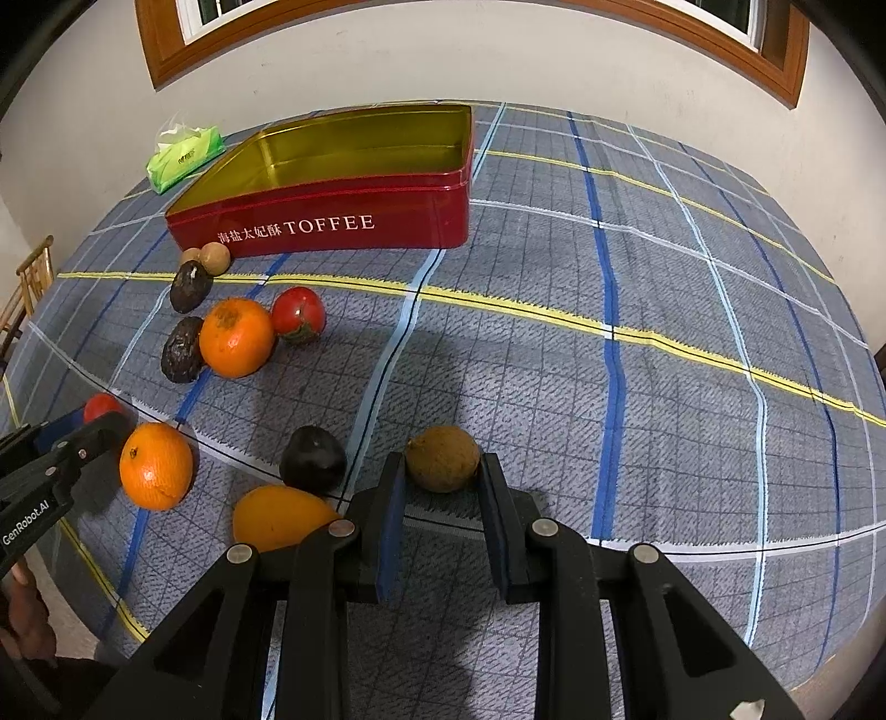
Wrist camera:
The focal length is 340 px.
1. If the wrinkled dark fruit near (180, 361) and the small dark fruit near (315, 461) traded places in a tray, with the wrinkled dark fruit near (180, 361) moving to where the small dark fruit near (315, 461) is, which way in the image would the wrinkled dark fruit near (180, 361) move, right or left?
right
2. Is the list [the small dark fruit near (315, 461), the wrinkled dark fruit near (180, 361)] already sorted by image x from largest to smallest, with x growing rightward?
yes
